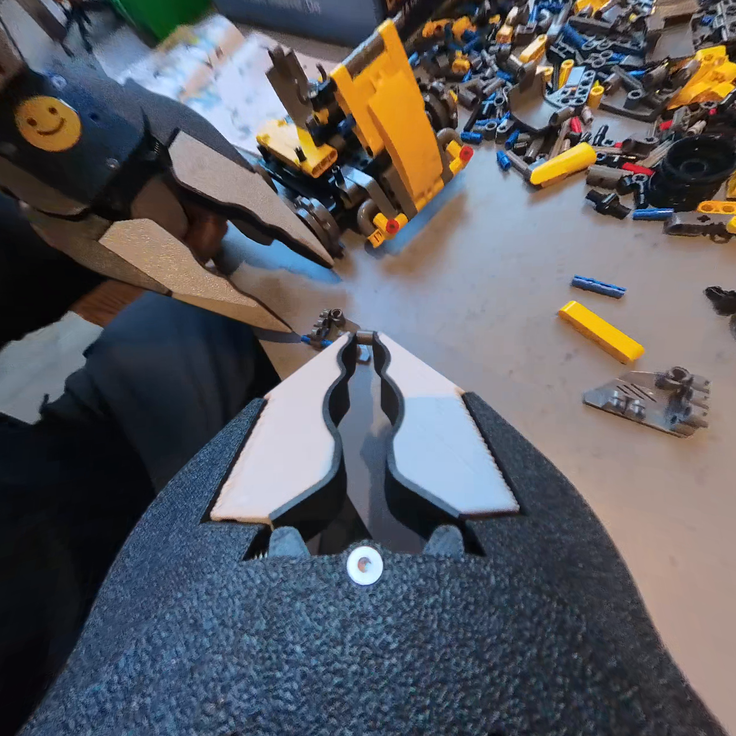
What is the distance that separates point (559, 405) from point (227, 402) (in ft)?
0.914

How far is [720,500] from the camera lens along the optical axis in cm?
12.2

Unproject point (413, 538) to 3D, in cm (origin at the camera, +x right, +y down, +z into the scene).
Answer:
(2.2, 8.1, 14.7)

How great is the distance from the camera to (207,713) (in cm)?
3.8

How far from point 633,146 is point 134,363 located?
0.442m

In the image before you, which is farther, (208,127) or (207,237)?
(207,237)

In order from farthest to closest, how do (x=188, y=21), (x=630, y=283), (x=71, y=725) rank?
(x=188, y=21), (x=630, y=283), (x=71, y=725)

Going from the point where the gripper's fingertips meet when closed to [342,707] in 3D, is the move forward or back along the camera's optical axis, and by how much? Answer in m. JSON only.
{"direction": "back", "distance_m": 0.115}

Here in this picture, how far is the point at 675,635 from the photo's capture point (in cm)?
11.3

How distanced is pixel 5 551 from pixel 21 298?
177 mm

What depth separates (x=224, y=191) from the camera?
16.8 centimetres

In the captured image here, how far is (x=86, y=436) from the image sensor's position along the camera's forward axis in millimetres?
282

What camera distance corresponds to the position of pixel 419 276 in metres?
0.197

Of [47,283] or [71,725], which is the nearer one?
[71,725]

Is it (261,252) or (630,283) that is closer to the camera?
(630,283)

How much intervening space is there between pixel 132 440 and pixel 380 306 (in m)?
0.272

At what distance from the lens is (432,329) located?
0.182 metres

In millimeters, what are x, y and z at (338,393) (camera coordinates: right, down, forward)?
(-10, 8, 101)

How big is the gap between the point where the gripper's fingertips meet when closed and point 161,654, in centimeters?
12.6

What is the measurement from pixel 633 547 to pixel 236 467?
155 millimetres

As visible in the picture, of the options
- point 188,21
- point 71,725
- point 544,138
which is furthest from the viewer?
point 188,21

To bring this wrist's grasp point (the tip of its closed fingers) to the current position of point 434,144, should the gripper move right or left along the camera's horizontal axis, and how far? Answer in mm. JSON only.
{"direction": "right", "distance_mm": 37}

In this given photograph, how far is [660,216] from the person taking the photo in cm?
16.3

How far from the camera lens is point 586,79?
203mm

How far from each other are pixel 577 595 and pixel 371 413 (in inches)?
5.02

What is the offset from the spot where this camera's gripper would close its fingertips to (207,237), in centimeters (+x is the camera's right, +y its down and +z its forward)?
(-11.2, -7.8, 6.4)

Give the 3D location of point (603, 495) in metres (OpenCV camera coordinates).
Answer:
(0.101, 0.055, 0.133)
